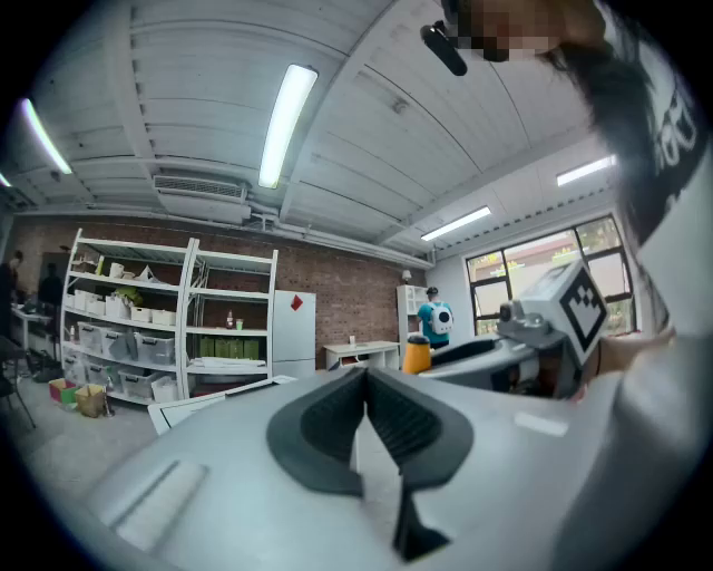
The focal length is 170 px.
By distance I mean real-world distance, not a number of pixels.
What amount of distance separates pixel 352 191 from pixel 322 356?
2.64m

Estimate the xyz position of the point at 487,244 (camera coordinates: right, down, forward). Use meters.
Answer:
(3.090, -0.988, 3.470)

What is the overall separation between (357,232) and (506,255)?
11.452ft

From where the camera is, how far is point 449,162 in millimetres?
1636

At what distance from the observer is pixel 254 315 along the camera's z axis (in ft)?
7.26

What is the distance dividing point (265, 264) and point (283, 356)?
3.787ft

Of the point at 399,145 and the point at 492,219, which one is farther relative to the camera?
the point at 492,219

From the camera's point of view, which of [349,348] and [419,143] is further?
[349,348]

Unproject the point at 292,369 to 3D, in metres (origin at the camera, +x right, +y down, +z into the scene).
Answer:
(-0.823, 1.026, 1.839)

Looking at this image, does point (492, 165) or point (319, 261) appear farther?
point (319, 261)

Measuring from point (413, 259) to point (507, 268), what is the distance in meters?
2.25

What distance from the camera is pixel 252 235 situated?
240.2 cm

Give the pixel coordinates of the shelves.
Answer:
[168, 325]

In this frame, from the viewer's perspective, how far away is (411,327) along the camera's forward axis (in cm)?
382.1

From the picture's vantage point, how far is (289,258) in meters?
2.69

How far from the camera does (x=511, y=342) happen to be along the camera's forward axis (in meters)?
0.12

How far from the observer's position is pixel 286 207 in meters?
2.19

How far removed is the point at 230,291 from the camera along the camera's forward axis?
1.59 m
